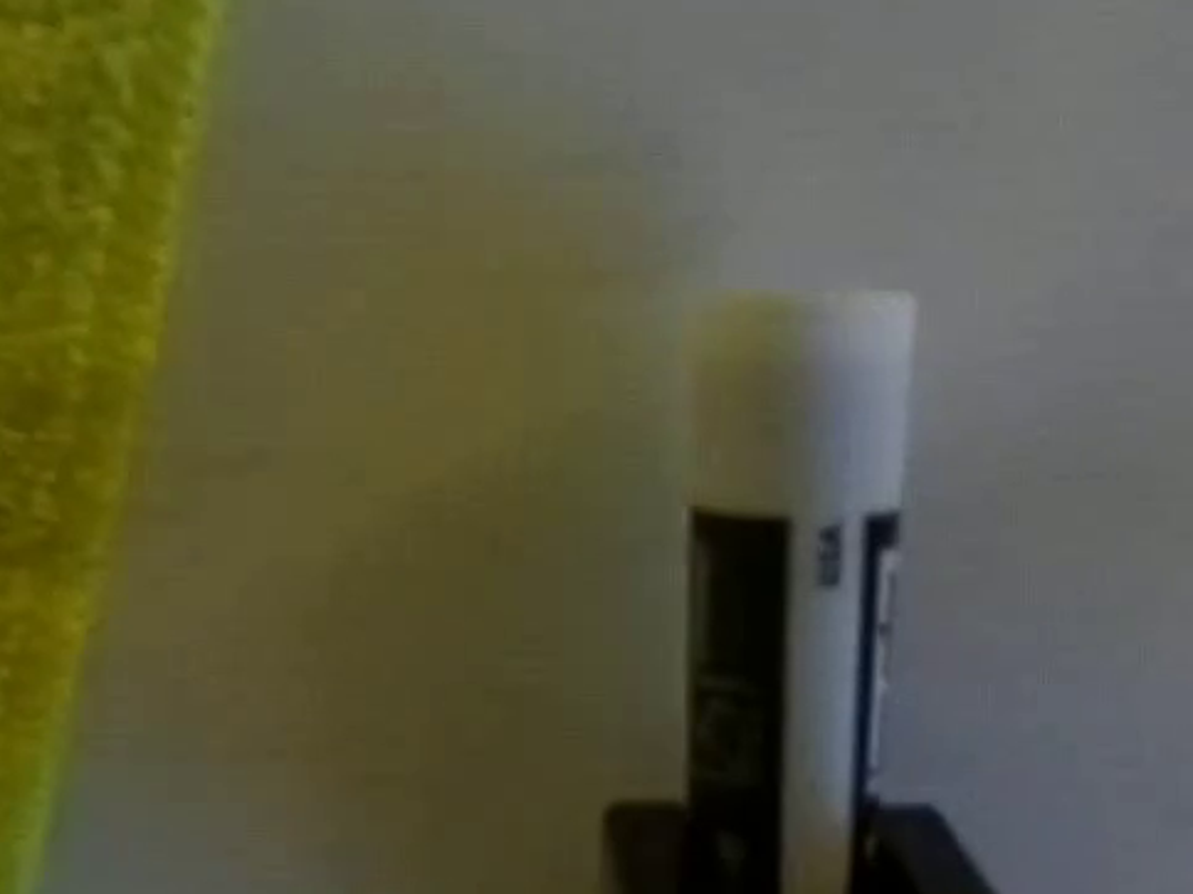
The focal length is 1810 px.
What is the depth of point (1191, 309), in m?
0.167
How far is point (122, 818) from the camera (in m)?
0.184
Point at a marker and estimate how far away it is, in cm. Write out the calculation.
Location: (801, 351)
Edges: (690, 705), (879, 718)
Span in pixels = sqrt((879 - 690)^2 + (718 - 705)^2) = 189 px
True span: about 1.6 cm
Distance from the camera = focal length * true span / span in pixels = 1810 * 1.6 / 189 = 15.3 cm
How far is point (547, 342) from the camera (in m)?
0.172
